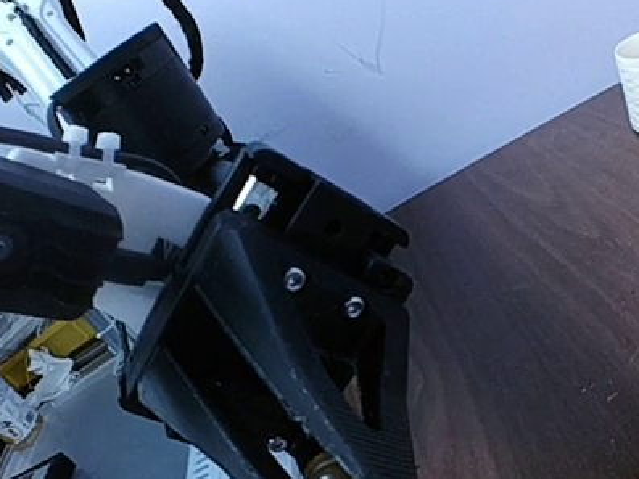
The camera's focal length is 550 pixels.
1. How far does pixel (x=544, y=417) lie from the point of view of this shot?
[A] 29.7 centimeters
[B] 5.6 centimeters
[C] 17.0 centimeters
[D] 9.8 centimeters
A
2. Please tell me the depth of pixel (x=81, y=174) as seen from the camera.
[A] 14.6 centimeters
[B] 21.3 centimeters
A
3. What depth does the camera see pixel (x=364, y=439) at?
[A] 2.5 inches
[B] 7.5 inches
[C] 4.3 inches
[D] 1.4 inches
C
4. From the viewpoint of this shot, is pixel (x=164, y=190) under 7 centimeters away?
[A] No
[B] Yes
A
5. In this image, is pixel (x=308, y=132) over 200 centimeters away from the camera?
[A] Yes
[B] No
B
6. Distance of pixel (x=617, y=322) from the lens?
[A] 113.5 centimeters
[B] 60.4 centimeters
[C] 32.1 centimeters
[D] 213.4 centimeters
C
